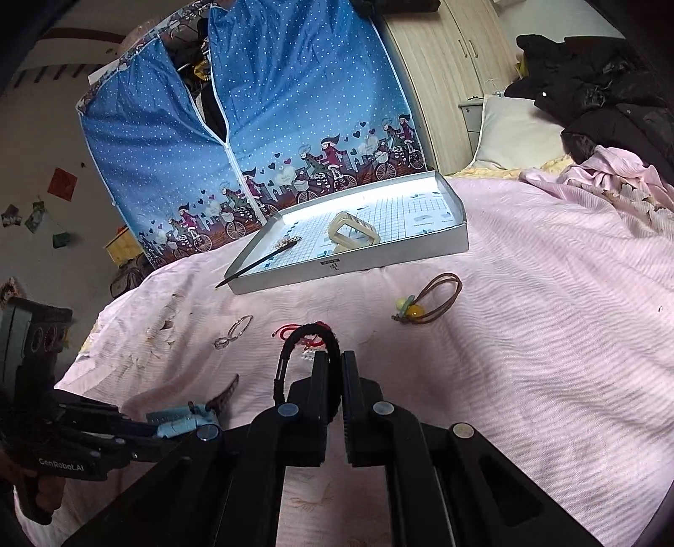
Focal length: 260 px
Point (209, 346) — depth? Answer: Approximately 31.5 cm
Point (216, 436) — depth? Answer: Approximately 6.4 cm
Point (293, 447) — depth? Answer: Approximately 6.7 cm
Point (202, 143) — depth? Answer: Approximately 89.0 cm
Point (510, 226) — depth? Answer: Approximately 23.7 cm
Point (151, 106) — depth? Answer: Approximately 72.2 cm
